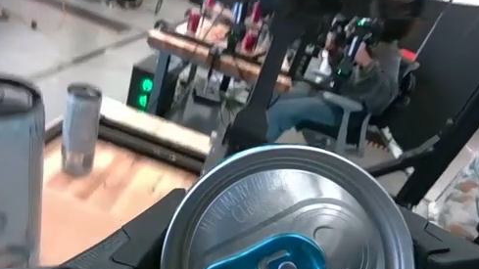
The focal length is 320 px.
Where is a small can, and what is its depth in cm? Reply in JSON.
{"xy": [81, 118], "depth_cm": 52.8}
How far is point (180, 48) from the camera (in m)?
1.624
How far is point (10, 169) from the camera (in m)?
0.182
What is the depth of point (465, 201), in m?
2.453
